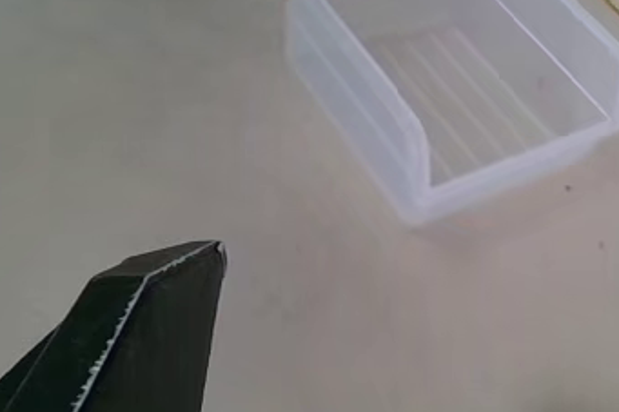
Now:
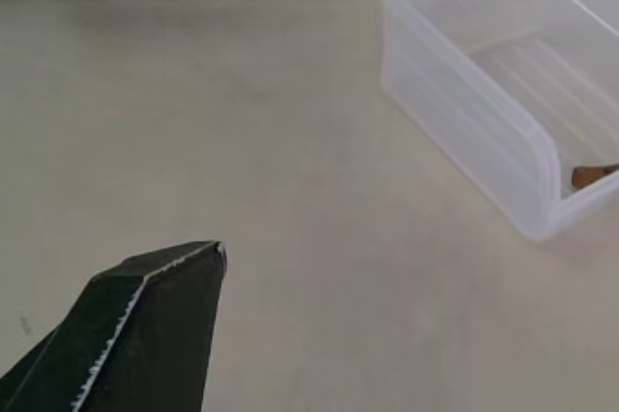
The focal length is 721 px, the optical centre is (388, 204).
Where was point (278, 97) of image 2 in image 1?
[176, 60]
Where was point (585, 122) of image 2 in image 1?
[484, 114]
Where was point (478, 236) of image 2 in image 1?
[354, 218]
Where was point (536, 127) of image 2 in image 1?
[413, 116]
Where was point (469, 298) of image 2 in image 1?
[333, 278]
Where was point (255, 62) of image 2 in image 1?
[158, 23]
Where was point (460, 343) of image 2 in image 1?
[315, 321]
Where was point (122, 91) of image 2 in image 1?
[13, 39]
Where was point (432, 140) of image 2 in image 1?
[326, 118]
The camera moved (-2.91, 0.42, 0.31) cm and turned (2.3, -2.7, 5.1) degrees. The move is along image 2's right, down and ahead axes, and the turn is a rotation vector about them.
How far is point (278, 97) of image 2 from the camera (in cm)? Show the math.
Match in image 1: (176, 60)
Lens distortion: small
Without the rotation = (176, 60) rotated by (-2.3, 2.7, -5.1) degrees = (203, 109)
Shift in x = 203 − 278 = -75 px
Pixels from centre = 203 − 388 = -185 px
Depth = (focal length × move right − pixels from centre × move ahead) ÷ shift = (721 × (-2.91) − (-185) × 0.31) ÷ (-75) = (-2098.11 − (-57.35)) ÷ (-75) = -2040.76 ÷ (-75) = 27.2 cm
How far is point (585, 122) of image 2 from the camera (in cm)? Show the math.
Match in image 1: (484, 114)
Lens distortion: small
Without the rotation = (484, 114) rotated by (-2.3, 2.7, -5.1) degrees = (511, 133)
Shift in x = 511 − 585 = -74 px
Pixels from centre = 511 − 388 = 123 px
Depth = (focal length × move right − pixels from centre × move ahead) ÷ shift = (721 × (-2.91) − 123 × 0.31) ÷ (-74) = (-2098.11 − 38.13) ÷ (-74) = -2136.24 ÷ (-74) = 28.9 cm
